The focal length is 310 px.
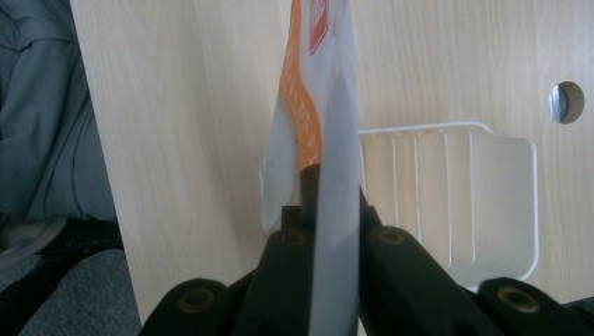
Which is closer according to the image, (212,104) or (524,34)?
(212,104)

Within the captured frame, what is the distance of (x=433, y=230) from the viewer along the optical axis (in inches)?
11.25

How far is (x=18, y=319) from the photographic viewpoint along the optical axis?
1.154 ft

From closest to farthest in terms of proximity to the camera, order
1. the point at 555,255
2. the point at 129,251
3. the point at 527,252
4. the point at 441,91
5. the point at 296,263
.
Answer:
the point at 296,263
the point at 527,252
the point at 129,251
the point at 441,91
the point at 555,255

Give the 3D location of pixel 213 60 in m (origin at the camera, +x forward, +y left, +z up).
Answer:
(0.299, 0.082, 0.105)

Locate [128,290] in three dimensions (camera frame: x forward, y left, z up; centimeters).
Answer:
(92.7, 51.6, -37.7)

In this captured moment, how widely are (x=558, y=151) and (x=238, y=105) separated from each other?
0.376 metres

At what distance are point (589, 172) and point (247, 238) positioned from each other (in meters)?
0.416

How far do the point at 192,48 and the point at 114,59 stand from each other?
7.4cm

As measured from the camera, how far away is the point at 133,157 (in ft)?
0.973

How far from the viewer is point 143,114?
0.295m

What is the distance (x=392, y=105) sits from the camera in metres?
0.328

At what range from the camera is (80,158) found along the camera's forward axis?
35.1cm

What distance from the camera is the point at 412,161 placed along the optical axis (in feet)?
0.902

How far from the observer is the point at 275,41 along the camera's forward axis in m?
0.306

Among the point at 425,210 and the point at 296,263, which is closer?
the point at 296,263

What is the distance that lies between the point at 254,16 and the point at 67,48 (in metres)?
0.201
